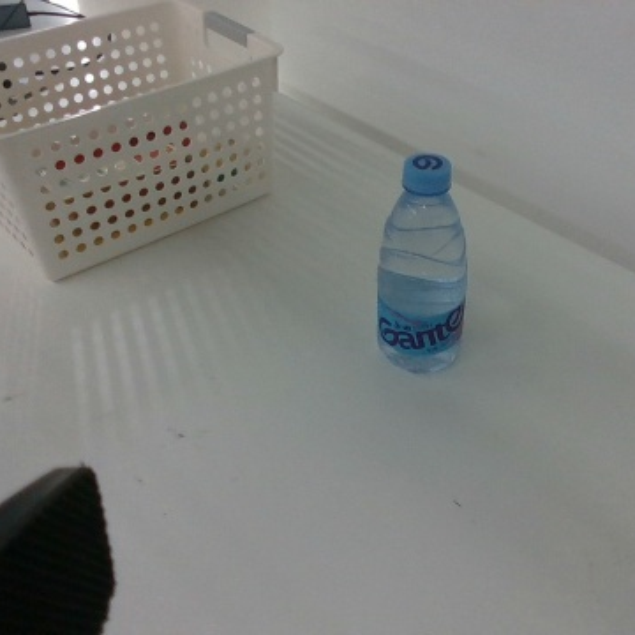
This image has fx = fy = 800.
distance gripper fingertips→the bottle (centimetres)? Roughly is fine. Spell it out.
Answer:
Forty-three centimetres
